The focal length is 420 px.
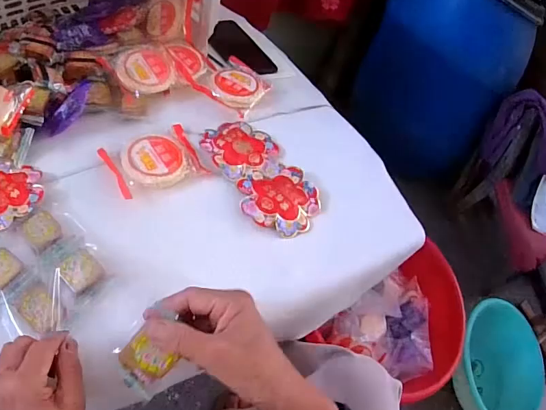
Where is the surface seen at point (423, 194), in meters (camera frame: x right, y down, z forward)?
(0.527, -0.048, 1.397)

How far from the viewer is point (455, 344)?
0.920m

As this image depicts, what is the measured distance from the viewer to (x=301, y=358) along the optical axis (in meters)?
0.525

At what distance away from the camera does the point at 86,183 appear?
1.432 ft

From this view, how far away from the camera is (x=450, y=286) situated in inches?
39.31

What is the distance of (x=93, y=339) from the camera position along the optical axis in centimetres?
34.7

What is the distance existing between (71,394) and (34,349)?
4.7 cm

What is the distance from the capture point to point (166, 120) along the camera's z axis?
0.537m

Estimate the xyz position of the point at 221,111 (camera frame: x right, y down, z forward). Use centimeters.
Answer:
(-6.9, -13.4, 59.5)

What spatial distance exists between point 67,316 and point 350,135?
0.460m

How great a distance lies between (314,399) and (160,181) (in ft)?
0.929

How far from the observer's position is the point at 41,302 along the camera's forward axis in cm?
33.6

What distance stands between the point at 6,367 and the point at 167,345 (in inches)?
5.08

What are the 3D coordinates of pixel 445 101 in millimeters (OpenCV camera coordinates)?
(560, -327, 1226)

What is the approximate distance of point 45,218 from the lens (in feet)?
1.287

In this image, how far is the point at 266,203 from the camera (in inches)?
19.05
